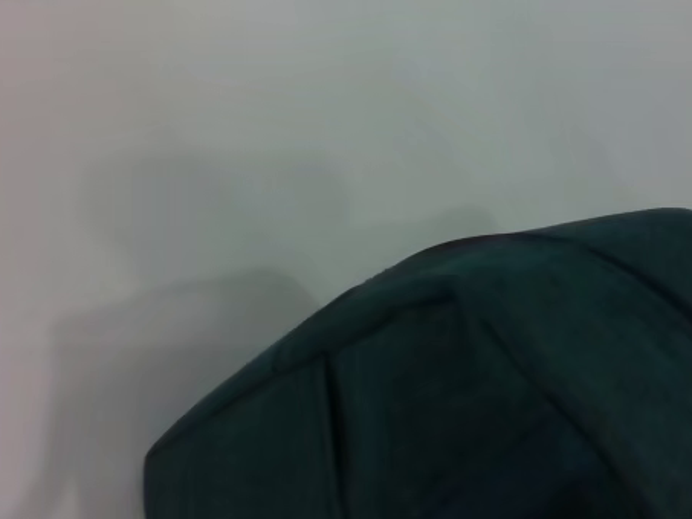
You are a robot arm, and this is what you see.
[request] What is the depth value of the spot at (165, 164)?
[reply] about 38.1 centimetres
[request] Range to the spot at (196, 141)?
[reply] about 39.3 centimetres
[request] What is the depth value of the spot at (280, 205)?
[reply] about 40.0 centimetres
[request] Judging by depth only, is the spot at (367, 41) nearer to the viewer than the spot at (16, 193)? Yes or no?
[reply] no
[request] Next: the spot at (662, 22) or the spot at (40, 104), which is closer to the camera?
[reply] the spot at (40, 104)
